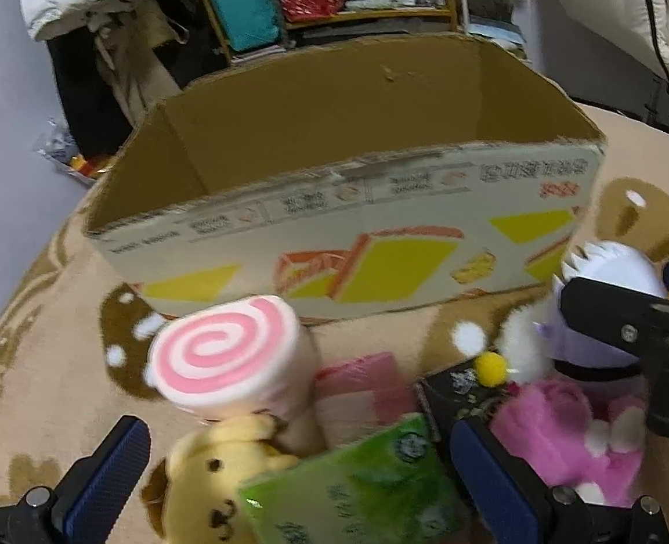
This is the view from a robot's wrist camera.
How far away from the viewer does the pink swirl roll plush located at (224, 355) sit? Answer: approximately 15.0 cm
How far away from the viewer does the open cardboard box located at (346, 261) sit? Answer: approximately 16.5 cm
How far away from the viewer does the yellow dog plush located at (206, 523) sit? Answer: approximately 11.0 cm
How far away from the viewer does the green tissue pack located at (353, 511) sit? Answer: approximately 10.2 cm
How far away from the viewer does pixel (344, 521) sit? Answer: approximately 10.0 cm
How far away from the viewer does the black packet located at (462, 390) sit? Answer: approximately 15.1 cm
